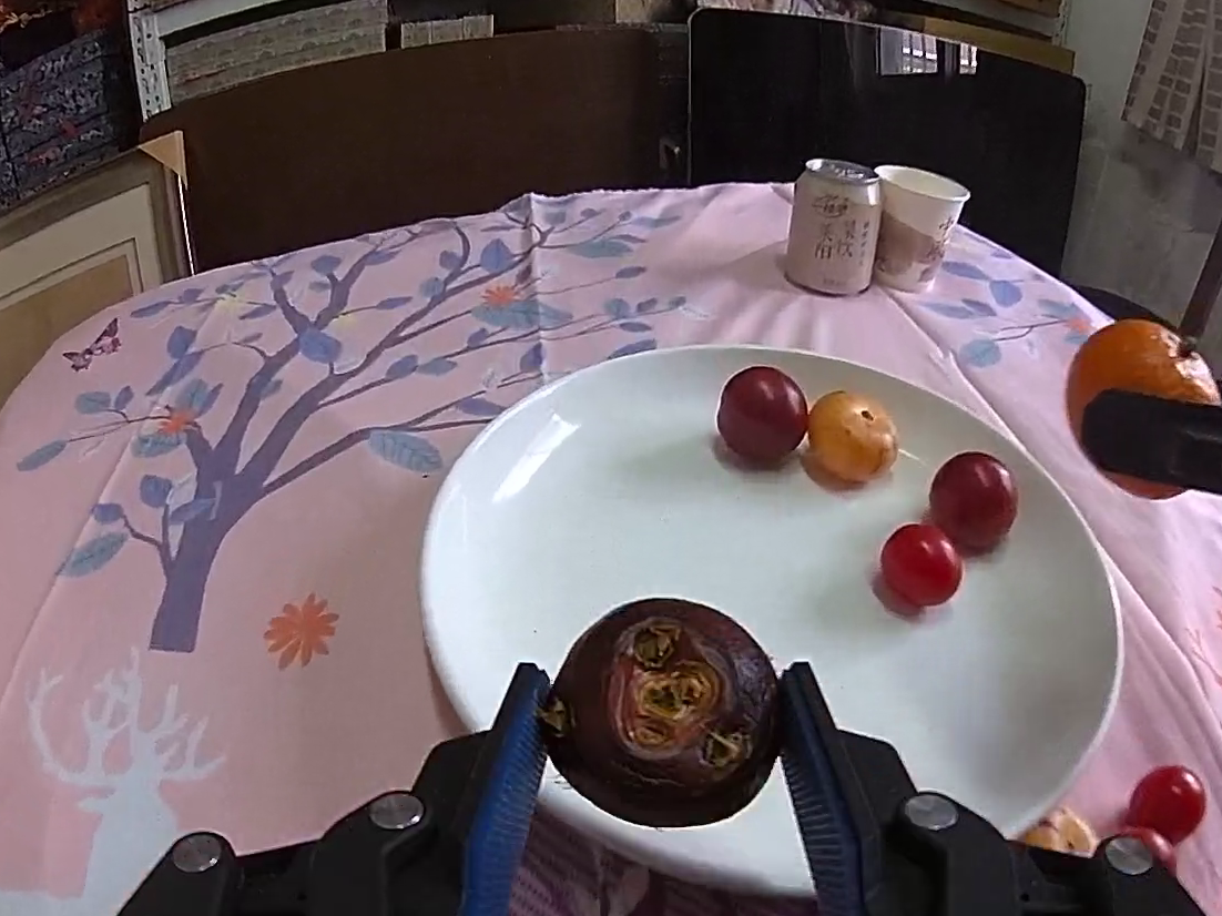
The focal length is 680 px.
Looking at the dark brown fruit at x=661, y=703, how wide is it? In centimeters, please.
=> 3.9 cm
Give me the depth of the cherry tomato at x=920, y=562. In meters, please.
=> 0.236 m
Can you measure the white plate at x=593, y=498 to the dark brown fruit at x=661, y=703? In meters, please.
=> 0.179 m
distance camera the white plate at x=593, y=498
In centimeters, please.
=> 28.2 cm
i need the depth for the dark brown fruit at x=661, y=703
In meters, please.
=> 0.109 m
